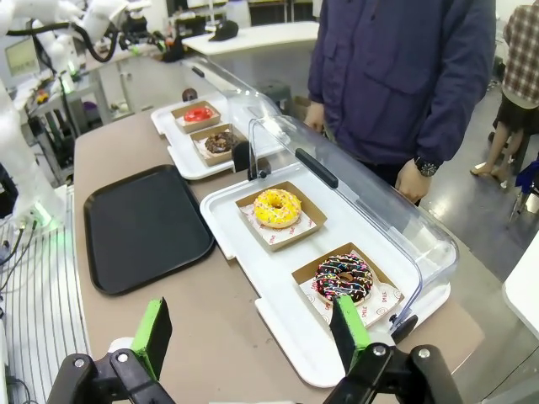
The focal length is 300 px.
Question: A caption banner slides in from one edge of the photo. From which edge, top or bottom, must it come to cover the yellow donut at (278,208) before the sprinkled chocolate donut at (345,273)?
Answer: Top.

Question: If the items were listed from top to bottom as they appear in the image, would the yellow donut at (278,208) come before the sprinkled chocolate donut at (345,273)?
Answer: Yes.

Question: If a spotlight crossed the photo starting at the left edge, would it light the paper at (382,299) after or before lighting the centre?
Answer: After.

